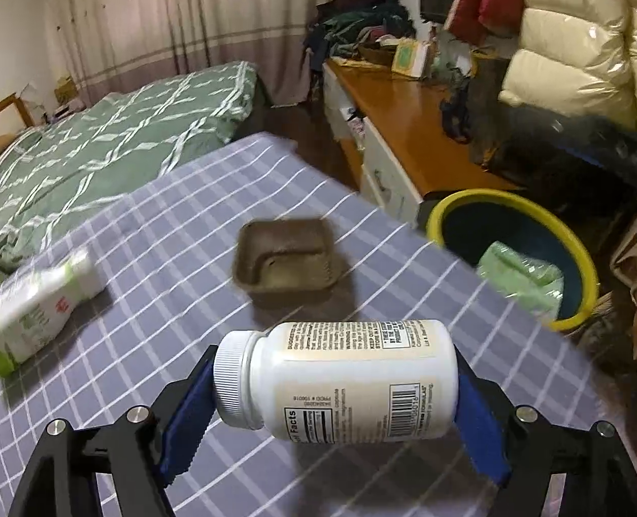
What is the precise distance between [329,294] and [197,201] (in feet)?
0.54

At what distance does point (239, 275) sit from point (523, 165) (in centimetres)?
70.9

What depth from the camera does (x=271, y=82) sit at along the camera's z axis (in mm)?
2448

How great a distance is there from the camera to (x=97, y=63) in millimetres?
1926

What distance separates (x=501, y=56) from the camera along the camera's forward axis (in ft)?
1.72

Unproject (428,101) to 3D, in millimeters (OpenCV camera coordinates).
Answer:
(428, -627, 1067)

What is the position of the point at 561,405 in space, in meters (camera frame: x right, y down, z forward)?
(0.160, 0.096, 0.142)

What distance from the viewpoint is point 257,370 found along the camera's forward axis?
0.10 m

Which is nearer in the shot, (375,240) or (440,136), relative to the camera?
(375,240)

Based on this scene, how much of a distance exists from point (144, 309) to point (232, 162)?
18.1cm

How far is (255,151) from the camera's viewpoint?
32.8 centimetres

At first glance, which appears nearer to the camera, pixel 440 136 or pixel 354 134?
pixel 440 136

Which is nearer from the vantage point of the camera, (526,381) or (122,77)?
(526,381)

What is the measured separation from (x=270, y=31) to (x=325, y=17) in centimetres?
60.6

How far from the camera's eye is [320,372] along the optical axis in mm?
92

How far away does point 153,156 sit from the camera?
75.3 centimetres

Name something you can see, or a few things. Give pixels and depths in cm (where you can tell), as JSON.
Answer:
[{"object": "yellow-rimmed bin", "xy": [517, 247], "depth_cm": 40.9}, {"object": "white pill bottle", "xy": [340, 383], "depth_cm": 9.0}, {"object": "checked tablecloth", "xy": [138, 262], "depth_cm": 24.6}, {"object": "green-and-white drink bottle", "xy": [34, 312]}, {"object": "brown square tray", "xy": [288, 259], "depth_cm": 24.2}]

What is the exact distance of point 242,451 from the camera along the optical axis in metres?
0.14
